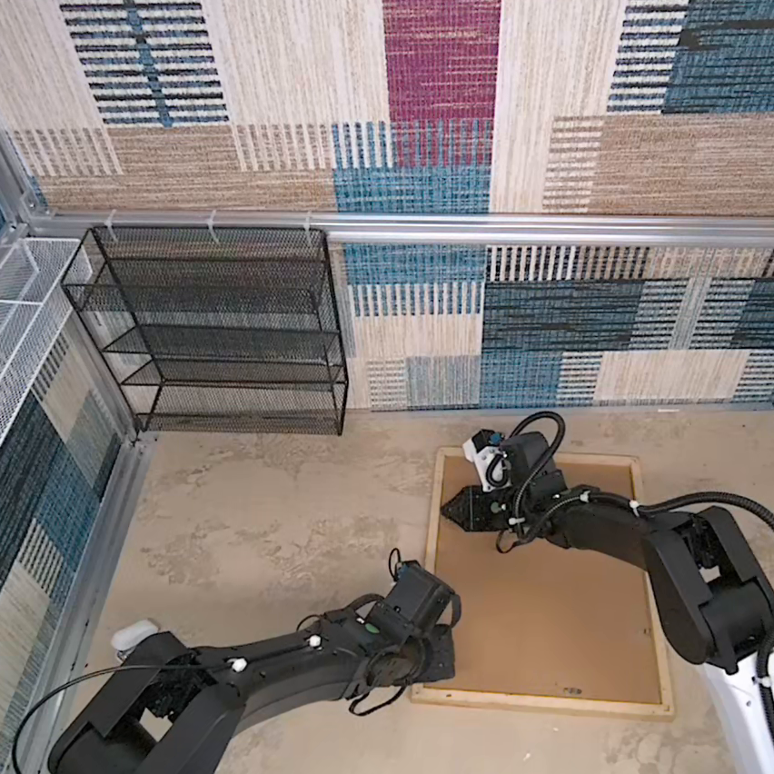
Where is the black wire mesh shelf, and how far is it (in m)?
(200, 329), 1.124 m
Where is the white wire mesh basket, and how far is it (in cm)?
(12, 325), 87.3 cm
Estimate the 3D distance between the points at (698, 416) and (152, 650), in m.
1.05
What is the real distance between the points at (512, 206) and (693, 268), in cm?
31.0
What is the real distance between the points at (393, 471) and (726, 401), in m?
0.63
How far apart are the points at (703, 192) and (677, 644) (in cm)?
65.5
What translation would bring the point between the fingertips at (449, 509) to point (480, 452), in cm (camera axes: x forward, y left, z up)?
-6.5, -4.4, 8.5
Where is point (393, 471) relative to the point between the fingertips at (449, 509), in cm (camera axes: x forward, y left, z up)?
8.1, 9.1, 6.1
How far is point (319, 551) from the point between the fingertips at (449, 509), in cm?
21.0
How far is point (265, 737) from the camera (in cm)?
87.5
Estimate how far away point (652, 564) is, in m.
0.65
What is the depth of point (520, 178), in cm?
94.2
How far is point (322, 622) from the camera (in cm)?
64.7
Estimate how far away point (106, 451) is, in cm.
120.7
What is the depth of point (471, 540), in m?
0.99
